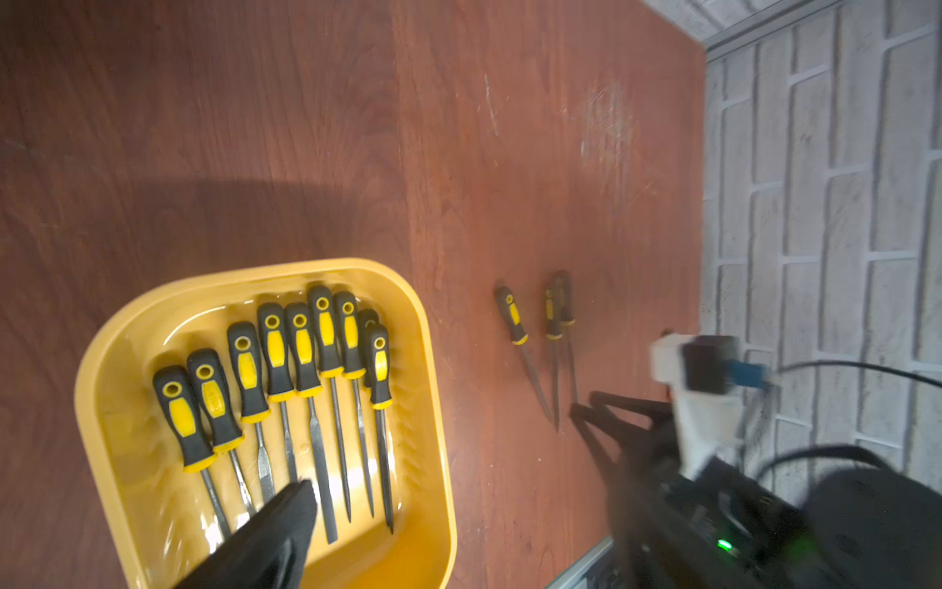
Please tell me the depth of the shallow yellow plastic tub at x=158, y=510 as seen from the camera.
17.6 cm

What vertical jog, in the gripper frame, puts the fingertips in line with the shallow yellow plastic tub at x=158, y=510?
Down 8.5 cm

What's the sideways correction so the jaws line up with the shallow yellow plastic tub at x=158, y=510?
Left 16.5 cm

